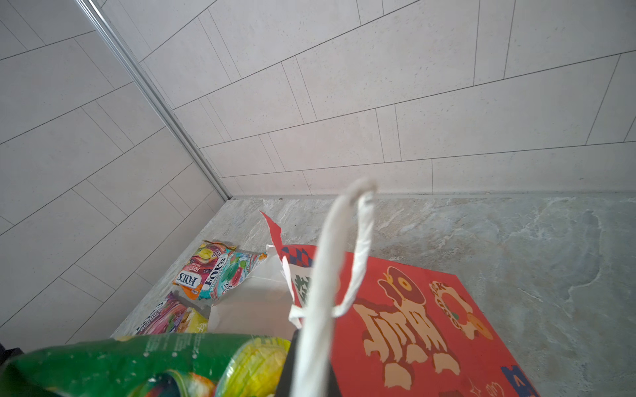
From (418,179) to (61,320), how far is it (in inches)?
36.56

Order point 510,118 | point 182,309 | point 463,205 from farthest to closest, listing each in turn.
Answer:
point 182,309
point 463,205
point 510,118

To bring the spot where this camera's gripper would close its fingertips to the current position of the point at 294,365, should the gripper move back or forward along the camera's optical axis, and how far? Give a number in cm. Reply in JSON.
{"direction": "back", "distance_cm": 2.2}

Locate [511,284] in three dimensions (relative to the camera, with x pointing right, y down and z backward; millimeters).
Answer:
(297, 96, -323)

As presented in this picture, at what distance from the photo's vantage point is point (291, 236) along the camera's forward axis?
0.58 m

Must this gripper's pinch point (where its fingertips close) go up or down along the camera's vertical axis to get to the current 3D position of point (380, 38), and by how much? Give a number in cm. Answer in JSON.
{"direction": "up", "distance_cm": 32.6}

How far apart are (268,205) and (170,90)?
0.43m

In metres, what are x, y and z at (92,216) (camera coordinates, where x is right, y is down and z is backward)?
(-0.569, 0.005, -0.594)

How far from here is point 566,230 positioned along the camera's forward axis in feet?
1.13

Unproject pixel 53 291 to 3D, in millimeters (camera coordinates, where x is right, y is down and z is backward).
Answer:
(-616, 175, -541)

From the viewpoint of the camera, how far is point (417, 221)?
1.505ft

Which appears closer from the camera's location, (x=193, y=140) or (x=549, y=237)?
(x=549, y=237)

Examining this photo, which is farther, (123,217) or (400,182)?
(123,217)

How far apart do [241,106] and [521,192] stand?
2.153 ft

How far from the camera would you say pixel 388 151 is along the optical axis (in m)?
0.50

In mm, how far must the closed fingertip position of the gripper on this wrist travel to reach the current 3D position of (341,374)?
24

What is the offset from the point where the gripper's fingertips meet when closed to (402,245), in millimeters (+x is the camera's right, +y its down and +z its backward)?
(189, 8, -340)

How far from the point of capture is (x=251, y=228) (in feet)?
2.21

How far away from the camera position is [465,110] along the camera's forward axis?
0.39m

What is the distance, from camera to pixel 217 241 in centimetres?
68.8

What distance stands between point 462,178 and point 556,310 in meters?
0.26

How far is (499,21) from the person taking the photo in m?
0.31

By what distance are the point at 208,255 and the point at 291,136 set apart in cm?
37.0

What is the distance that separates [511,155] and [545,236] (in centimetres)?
14.3

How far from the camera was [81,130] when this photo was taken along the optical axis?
1.881ft

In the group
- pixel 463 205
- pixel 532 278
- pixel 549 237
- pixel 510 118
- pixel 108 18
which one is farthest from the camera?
pixel 108 18

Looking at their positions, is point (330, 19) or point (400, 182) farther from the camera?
point (400, 182)
